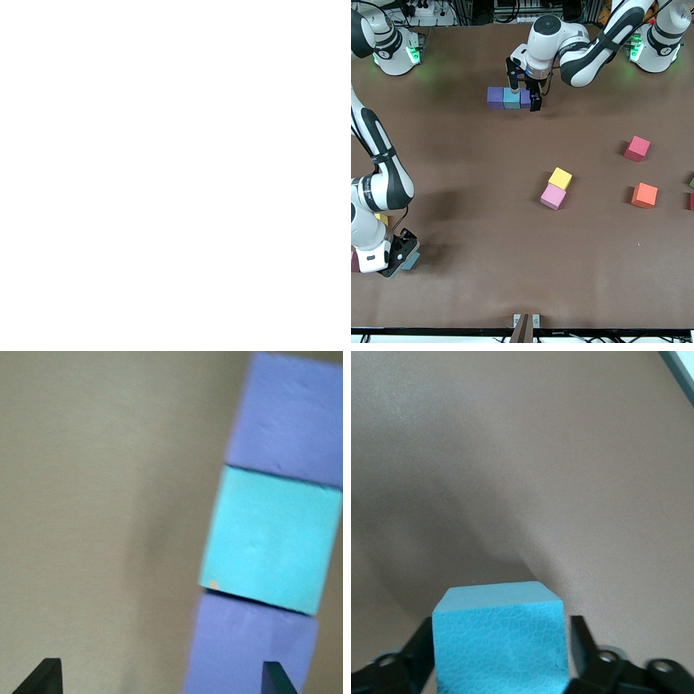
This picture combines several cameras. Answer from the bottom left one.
Laterally, the purple block at column 250, row 668 lies away from the gripper tips by 0.04 metres to the right.
